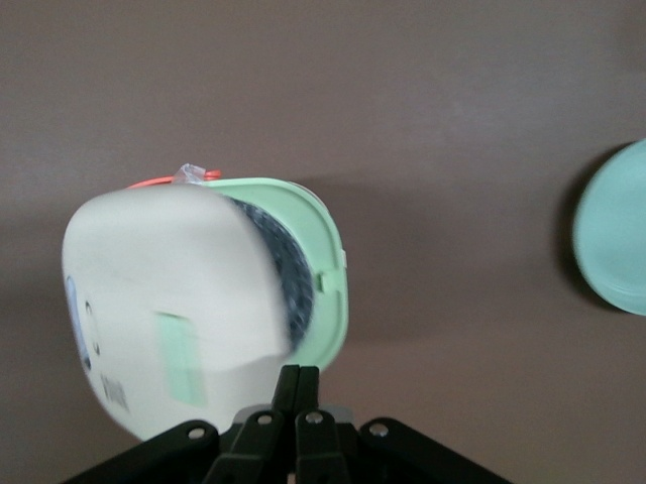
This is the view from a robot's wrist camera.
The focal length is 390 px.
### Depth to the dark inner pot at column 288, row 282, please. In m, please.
0.236 metres

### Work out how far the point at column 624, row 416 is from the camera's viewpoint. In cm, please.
47.2 centimetres

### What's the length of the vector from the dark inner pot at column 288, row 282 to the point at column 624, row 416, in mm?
491 millimetres

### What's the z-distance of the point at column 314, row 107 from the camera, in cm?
41.2 centimetres

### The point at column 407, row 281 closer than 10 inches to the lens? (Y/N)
N

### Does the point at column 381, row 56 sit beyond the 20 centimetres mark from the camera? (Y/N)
Y

